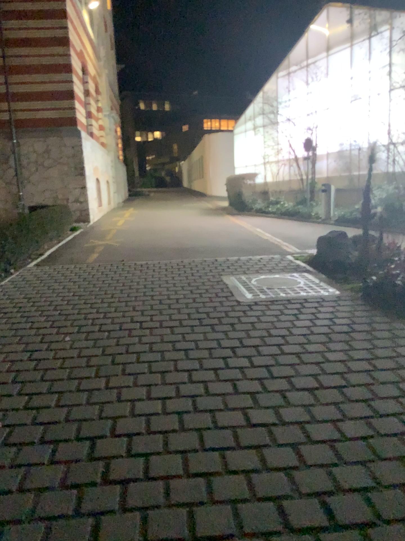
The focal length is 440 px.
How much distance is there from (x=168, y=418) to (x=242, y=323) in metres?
1.82

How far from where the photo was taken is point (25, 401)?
9.62ft

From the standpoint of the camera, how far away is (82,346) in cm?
385

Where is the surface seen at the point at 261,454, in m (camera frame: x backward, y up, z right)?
(-2.32, -0.99, 0.31)

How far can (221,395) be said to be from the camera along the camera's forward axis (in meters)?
2.96

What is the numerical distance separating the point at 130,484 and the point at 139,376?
1177mm

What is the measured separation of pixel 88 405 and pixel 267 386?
1.21 metres

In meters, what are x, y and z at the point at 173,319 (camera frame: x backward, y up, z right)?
(-4.52, -0.56, -0.29)

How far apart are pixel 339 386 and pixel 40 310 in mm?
3334

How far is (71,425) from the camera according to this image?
2.63m

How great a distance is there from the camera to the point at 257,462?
2.25 meters

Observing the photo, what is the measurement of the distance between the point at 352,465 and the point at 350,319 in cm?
235

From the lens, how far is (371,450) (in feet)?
7.67

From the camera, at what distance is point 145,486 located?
2.09 m

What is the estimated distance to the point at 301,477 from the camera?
2.13m

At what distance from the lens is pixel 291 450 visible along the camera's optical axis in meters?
2.35

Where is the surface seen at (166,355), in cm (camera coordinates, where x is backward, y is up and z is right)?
(-363, -74, -29)
